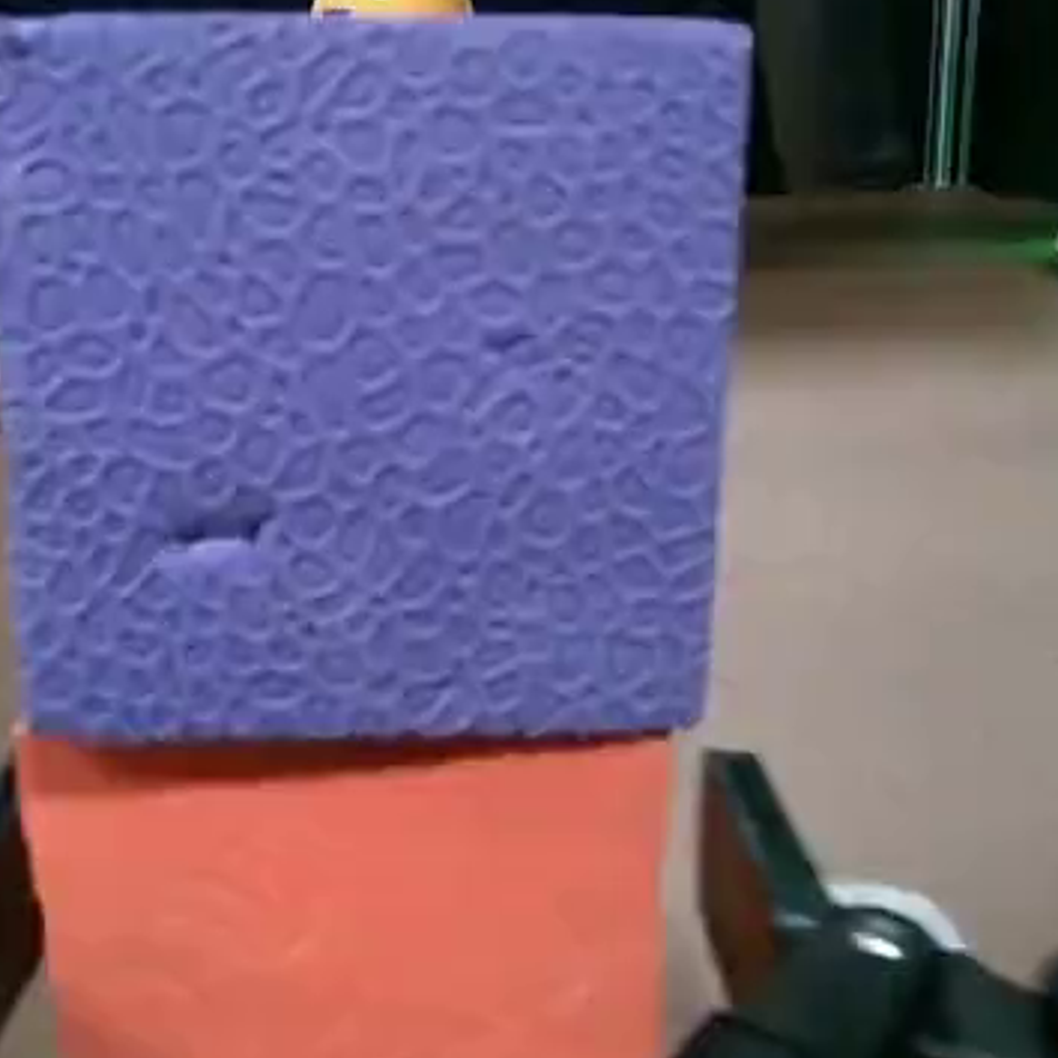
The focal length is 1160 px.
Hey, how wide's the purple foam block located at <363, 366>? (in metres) 0.060 m wide.
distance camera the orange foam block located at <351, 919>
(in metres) 0.108 m from the camera.
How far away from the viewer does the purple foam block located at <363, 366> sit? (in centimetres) It's about 9.6 cm away.
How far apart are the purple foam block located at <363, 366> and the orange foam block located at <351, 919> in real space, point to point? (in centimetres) Somewhere around 5.3 cm.
